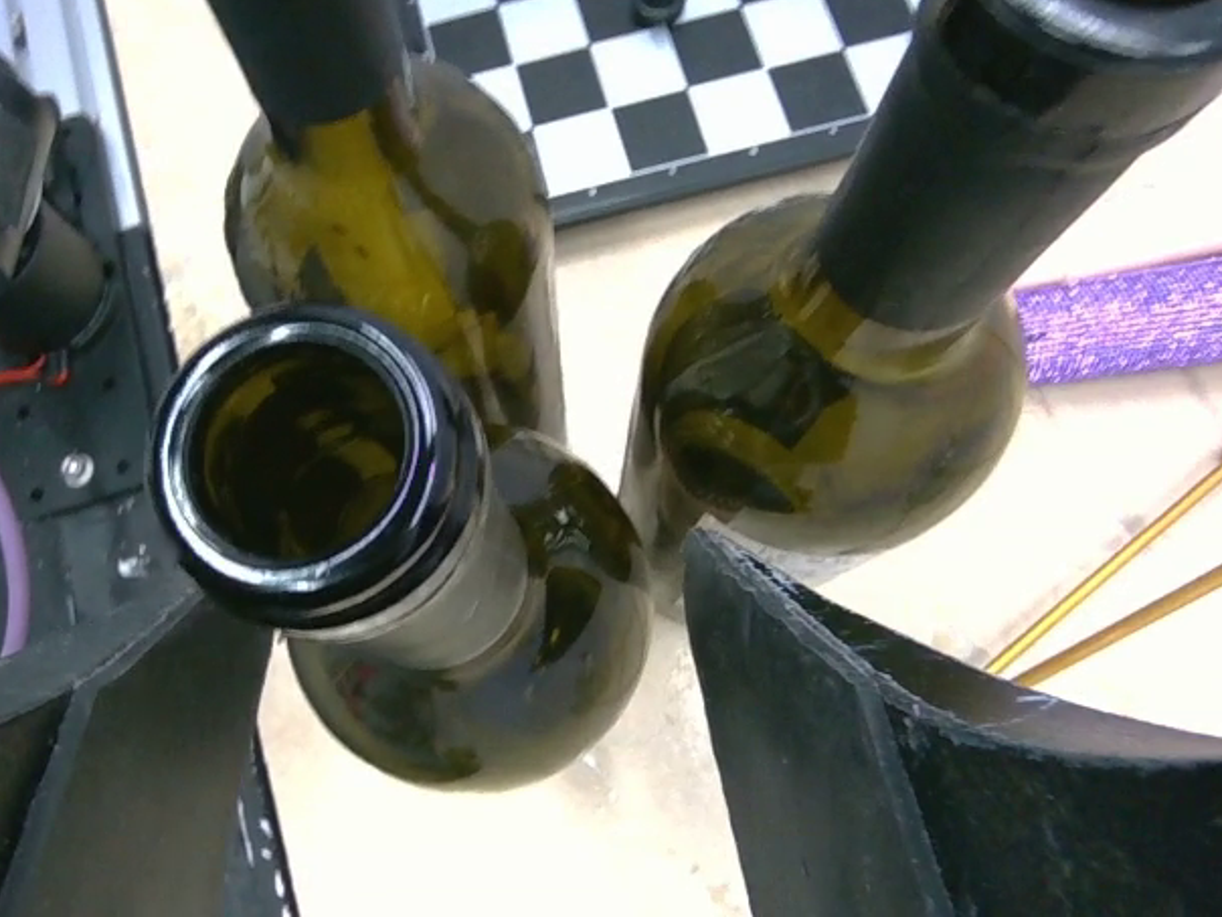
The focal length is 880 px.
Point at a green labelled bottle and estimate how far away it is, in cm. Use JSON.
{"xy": [387, 209], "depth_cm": 16.6}
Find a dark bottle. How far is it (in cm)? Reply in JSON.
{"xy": [399, 533], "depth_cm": 6.9}
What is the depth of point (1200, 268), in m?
0.33
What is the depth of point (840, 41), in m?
0.39
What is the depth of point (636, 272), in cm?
38.9
